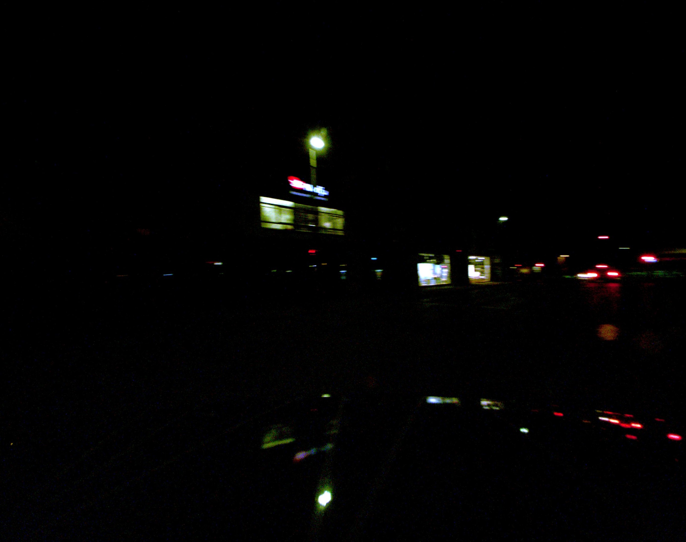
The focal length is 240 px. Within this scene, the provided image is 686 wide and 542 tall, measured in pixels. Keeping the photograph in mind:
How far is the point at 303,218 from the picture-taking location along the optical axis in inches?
618

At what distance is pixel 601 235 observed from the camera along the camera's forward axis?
114 feet

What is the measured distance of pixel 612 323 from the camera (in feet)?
23.1

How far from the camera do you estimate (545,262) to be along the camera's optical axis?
54.3 m

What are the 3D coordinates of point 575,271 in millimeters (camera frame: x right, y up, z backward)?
(69625, 623, -72437)

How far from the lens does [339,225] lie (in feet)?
56.9

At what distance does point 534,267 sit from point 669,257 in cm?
1889

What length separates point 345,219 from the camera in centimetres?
1774

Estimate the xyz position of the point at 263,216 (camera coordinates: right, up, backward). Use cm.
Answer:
(-469, 332, -1399)

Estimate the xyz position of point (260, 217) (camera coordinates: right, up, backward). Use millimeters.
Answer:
(-4797, 3172, -13758)

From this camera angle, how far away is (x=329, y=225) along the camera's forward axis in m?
17.0

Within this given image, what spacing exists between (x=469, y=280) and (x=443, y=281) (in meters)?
5.37

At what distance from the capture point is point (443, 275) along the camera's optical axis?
92.1ft

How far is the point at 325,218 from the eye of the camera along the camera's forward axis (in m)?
16.7
